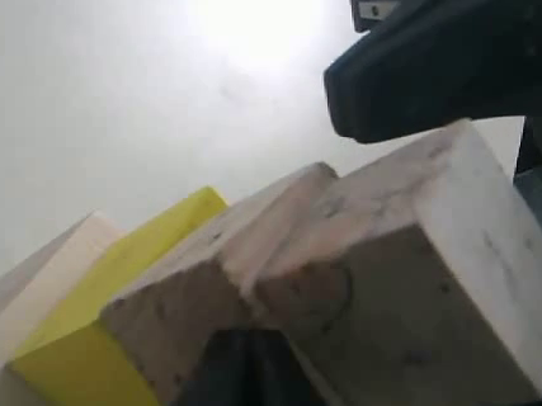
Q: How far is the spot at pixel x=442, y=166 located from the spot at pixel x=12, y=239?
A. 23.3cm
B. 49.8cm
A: A
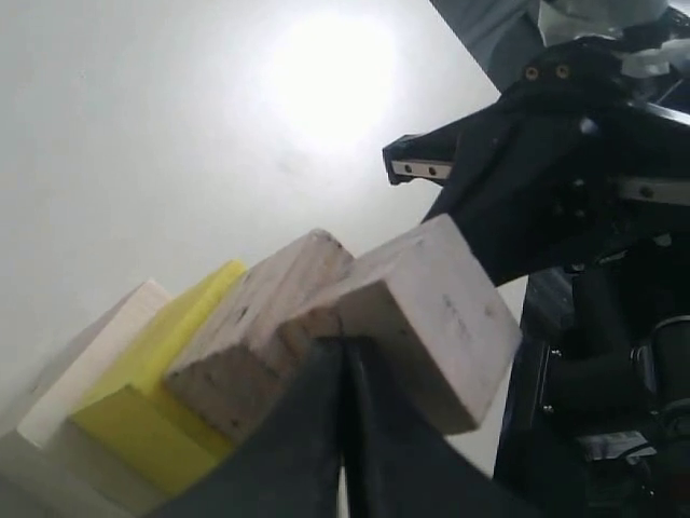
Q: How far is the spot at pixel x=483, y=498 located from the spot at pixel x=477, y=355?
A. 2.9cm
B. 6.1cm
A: B
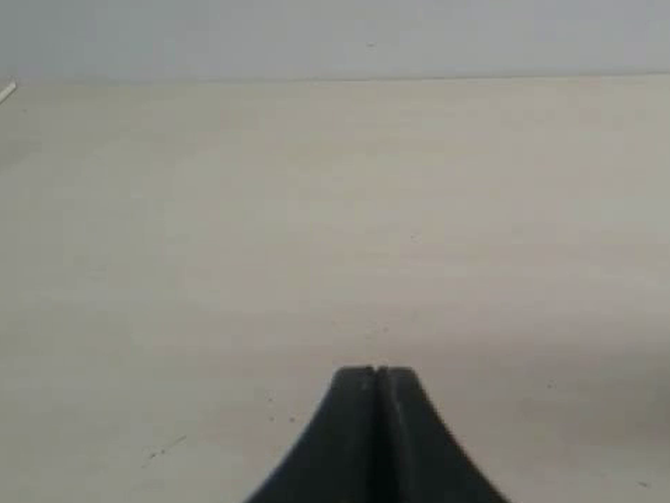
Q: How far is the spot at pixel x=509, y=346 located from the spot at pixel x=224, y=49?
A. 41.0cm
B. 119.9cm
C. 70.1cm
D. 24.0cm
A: A
